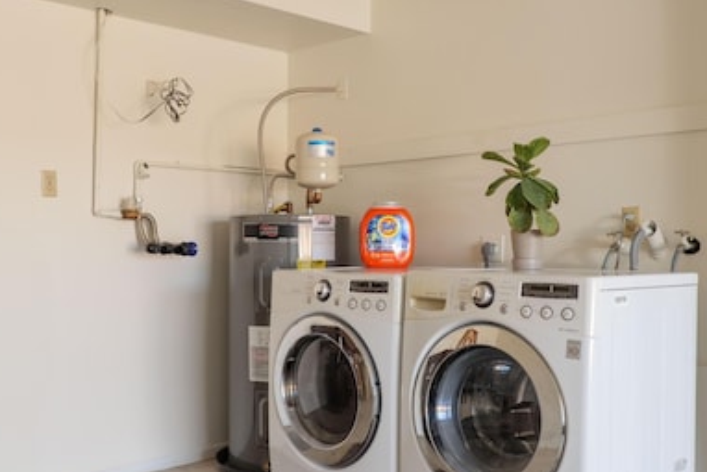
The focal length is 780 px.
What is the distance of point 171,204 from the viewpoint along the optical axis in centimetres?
351

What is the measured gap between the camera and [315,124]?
388 centimetres

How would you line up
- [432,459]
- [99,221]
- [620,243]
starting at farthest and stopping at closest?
1. [99,221]
2. [620,243]
3. [432,459]

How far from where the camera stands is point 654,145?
2.68 metres

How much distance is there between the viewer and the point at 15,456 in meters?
2.99

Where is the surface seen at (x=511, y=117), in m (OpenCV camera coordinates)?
(0.62, -0.46, 3.10)

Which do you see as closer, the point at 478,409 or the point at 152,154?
the point at 478,409

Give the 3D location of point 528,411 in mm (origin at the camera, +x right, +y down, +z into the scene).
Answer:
(495, 500, 2219)

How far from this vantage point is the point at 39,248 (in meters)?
3.07

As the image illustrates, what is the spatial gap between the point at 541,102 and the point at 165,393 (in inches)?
80.3

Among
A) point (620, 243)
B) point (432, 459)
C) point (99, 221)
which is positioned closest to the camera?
point (432, 459)

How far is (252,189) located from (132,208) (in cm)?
71

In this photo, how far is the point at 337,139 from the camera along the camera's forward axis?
375 centimetres

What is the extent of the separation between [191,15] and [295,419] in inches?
69.9

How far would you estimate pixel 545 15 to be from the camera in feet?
9.90

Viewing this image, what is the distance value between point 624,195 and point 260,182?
1824 millimetres

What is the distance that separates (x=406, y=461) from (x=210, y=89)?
2.09 metres

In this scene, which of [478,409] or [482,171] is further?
[482,171]

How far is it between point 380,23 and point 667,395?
2.12 metres

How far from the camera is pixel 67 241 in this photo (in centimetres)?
316

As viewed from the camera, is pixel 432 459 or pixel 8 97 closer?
pixel 432 459

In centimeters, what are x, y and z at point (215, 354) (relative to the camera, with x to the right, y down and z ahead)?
(-66, 56, 368)

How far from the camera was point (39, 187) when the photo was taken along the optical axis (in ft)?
10.1
